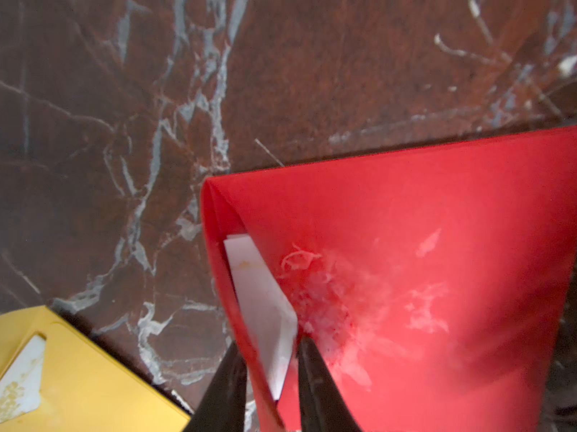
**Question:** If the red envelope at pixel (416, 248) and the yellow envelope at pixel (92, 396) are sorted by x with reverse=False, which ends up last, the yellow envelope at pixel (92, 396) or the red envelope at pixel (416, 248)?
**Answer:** the red envelope

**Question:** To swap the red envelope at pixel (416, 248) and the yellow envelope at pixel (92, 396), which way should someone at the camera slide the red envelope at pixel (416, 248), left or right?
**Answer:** left

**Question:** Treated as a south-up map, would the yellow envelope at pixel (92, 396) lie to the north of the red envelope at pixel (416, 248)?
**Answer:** yes

